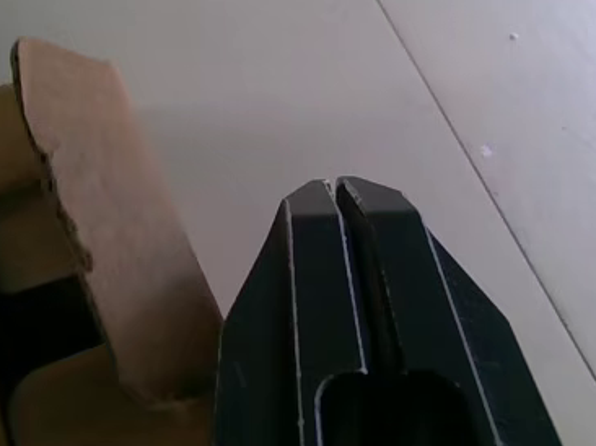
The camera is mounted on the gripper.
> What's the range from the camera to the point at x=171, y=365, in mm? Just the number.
88
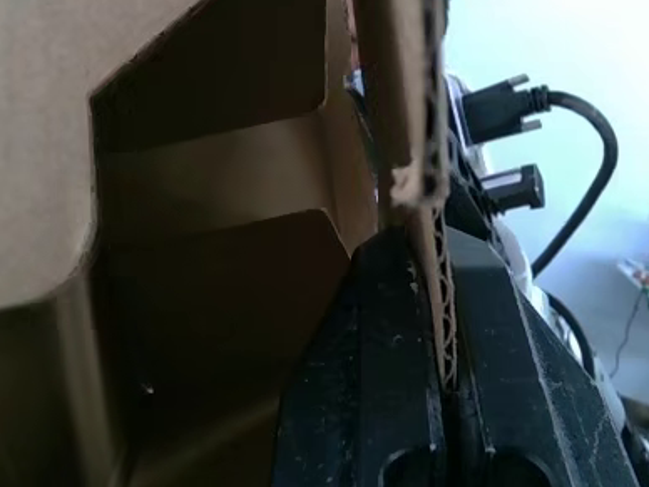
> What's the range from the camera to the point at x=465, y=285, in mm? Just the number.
74
